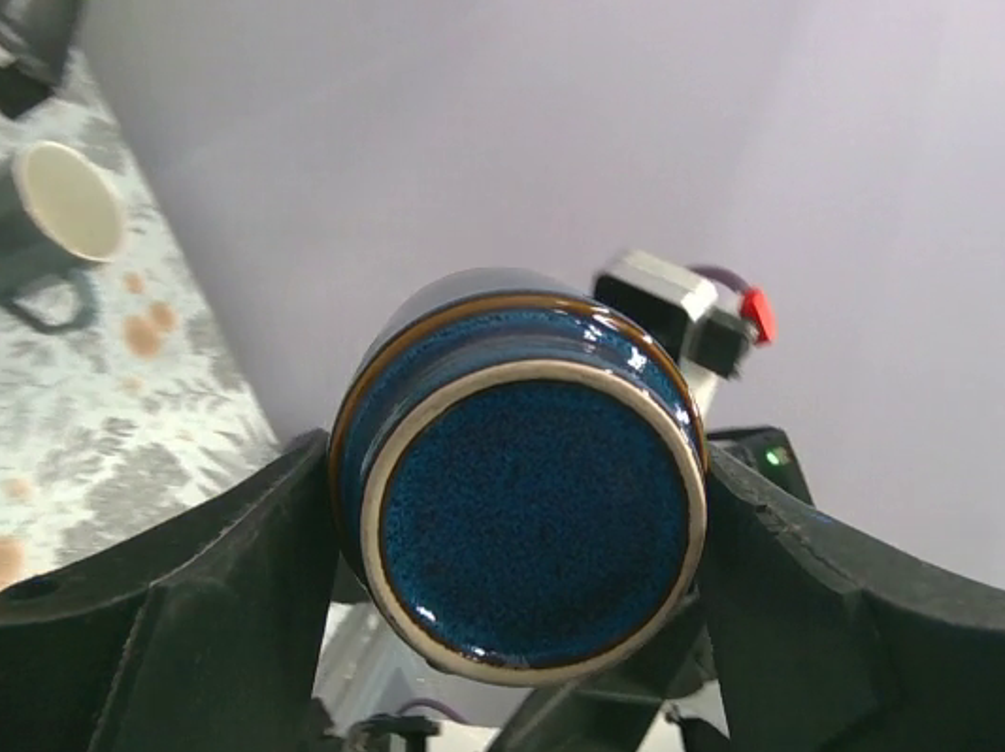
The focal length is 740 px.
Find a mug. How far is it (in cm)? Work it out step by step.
Position in the image: (519, 453)
Opposite edges: (330, 477), (702, 477)
Apparent size = 702 - 330 = 372 px
True size ≈ 5.7 cm
Depth = focal length · true size / apparent size = 740 · 5.7 / 372 = 11.3 cm
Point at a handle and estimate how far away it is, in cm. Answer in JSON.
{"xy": [87, 296], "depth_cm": 47.4}
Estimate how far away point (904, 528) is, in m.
0.744
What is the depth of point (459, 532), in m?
0.105
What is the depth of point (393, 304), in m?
0.766
